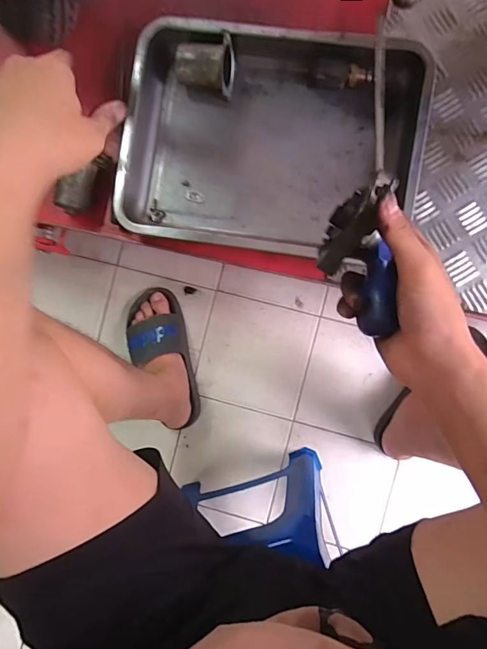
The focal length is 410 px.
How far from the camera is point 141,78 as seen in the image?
1.836 feet

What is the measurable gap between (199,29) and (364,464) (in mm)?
731

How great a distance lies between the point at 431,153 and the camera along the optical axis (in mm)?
569

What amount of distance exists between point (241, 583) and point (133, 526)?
125 mm

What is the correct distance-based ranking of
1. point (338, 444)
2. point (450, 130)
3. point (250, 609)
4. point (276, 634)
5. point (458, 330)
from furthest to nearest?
point (338, 444) → point (450, 130) → point (250, 609) → point (276, 634) → point (458, 330)

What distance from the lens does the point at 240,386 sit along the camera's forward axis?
0.771 metres

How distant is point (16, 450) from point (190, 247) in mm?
386

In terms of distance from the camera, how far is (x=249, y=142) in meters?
0.583

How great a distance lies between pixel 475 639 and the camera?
318 mm

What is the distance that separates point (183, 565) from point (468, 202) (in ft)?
1.856

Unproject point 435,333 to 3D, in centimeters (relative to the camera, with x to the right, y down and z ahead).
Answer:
(12.4, 0.6, 26.5)

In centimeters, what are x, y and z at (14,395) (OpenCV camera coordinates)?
(-15.2, 4.7, 27.3)

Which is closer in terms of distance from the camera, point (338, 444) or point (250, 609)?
point (250, 609)

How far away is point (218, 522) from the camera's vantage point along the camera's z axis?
77.6 centimetres

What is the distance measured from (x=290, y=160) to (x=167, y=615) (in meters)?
0.555

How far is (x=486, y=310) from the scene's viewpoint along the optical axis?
557 millimetres

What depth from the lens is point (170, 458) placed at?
782mm

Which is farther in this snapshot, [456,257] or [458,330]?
[456,257]

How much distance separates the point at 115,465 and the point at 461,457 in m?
0.286

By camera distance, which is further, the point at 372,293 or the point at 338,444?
the point at 338,444

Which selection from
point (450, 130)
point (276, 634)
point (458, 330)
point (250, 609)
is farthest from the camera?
point (450, 130)

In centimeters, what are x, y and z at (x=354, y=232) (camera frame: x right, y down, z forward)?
(7.7, -6.4, 28.6)

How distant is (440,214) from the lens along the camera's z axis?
0.565 meters
